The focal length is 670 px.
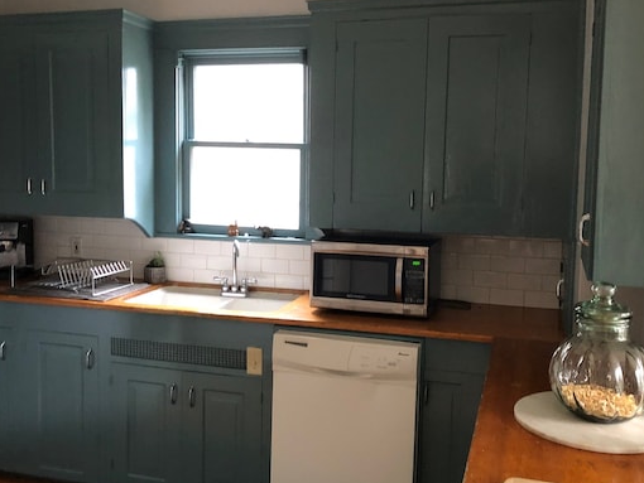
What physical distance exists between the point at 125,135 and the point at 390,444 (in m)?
1.95

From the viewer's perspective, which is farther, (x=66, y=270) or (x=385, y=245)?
(x=66, y=270)

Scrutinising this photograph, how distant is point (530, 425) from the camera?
1.74 meters

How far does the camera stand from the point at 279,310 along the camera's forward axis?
3.11 metres

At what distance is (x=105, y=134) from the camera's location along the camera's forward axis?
3.36 meters

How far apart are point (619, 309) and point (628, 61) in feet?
2.19

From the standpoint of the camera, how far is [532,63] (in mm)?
2765

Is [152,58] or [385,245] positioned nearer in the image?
[385,245]

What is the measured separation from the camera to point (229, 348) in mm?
3000

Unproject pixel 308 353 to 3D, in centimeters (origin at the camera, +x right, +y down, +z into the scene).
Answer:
(-6, 48, 284)

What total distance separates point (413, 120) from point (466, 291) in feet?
2.97

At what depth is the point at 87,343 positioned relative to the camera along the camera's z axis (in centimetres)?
321

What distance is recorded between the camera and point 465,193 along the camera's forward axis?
9.50 ft

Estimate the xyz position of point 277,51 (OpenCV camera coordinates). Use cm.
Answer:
(-23, -99, 343)

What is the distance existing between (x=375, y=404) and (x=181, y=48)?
2.10 metres

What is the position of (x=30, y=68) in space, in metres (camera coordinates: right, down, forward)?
(-1.49, -0.89, 3.44)

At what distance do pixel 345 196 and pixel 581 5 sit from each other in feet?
4.18

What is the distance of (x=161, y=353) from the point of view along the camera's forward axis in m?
3.11

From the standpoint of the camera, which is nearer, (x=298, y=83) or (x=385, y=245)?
(x=385, y=245)

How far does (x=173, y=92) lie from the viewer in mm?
3571

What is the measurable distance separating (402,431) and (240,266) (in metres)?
1.32
